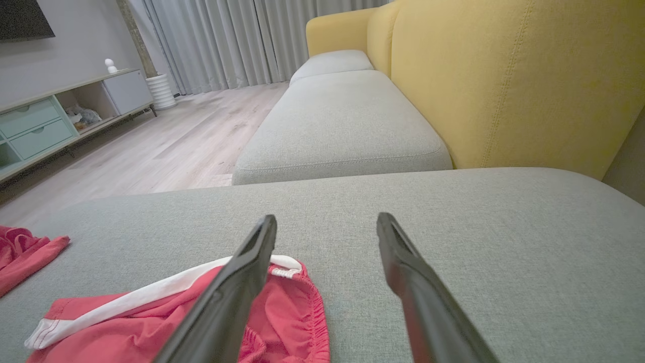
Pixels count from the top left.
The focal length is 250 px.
- If you stretched a string from the grey cushion at 478,241 straight to the shorts at 282,312, how long would it be? Give it in inches. A rough figure will do.
= 9
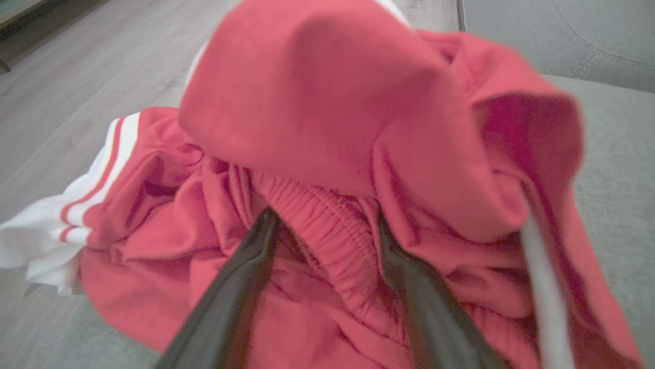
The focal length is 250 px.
- If you stretched a string from the point at 510,18 straight to the point at 193,24, how long would it be? Give it in inches. A rough figure will do.
= 48
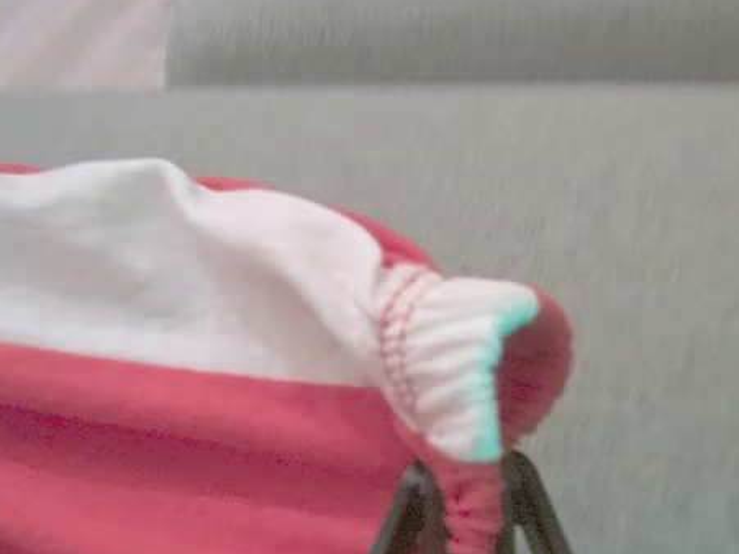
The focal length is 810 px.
- If you stretched a string from the point at 711,463 straight to the point at 616,317, how long would it be? Give it in inches. A rough figure will do.
= 2
